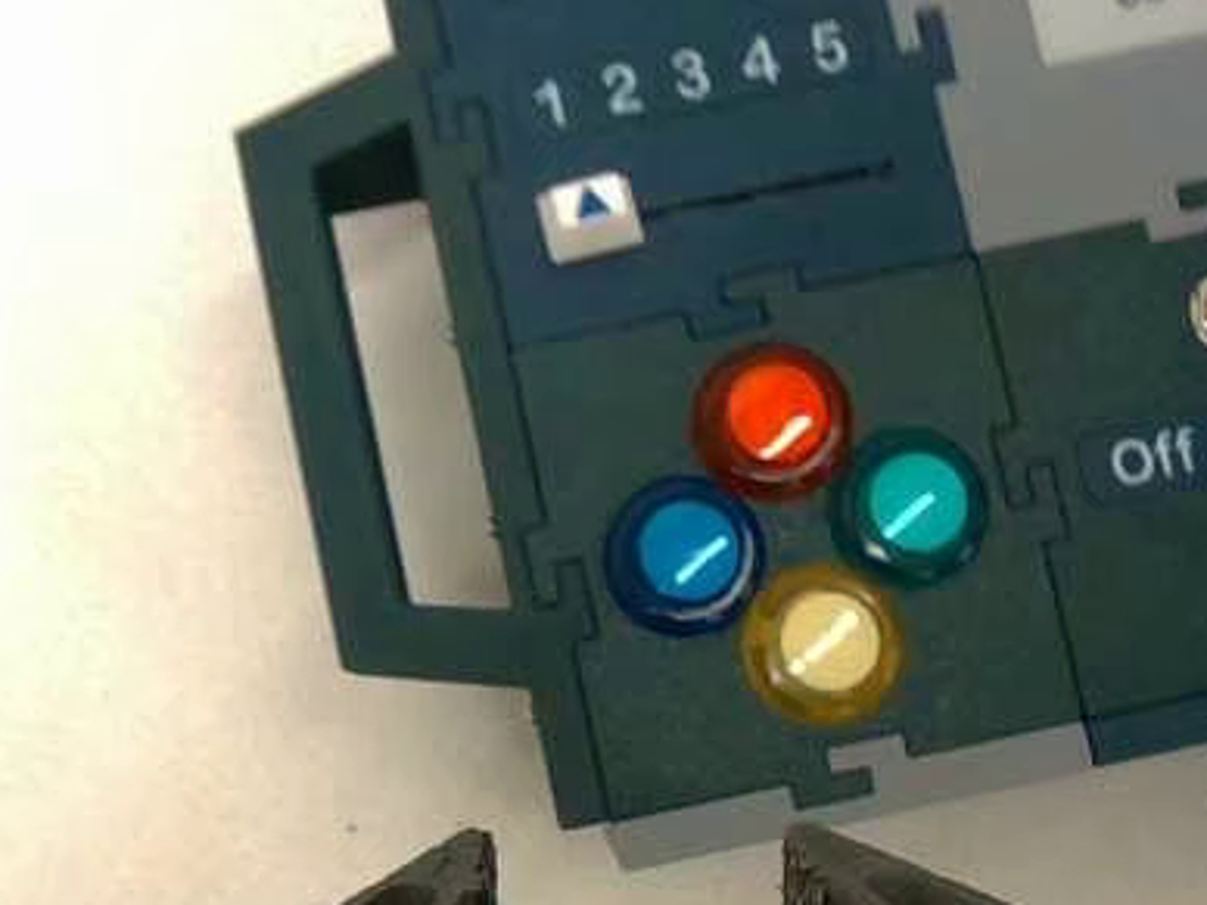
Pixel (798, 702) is four inches above the table.
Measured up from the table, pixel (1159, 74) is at three inches.
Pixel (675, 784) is three inches above the table.
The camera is fourteen inches above the table.
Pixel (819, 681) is four inches above the table.
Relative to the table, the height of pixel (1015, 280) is three inches.
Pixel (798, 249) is three inches above the table.
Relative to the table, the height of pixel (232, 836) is zero inches.
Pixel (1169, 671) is three inches above the table.
